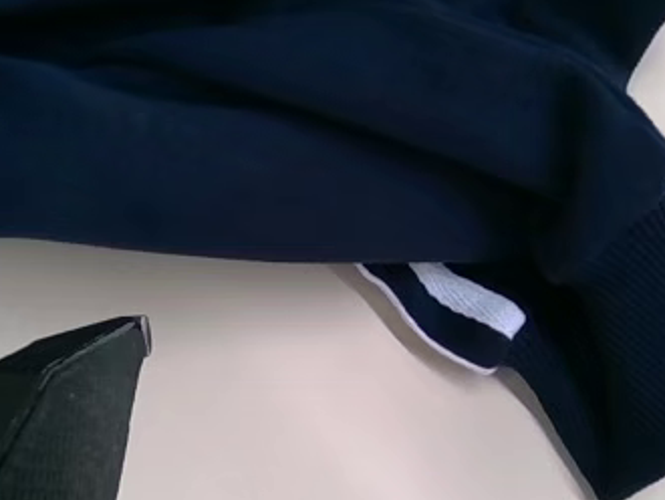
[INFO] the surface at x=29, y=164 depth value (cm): 14.9
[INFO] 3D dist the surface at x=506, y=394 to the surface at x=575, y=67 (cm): 8.3
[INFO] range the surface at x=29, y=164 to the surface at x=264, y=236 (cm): 4.6
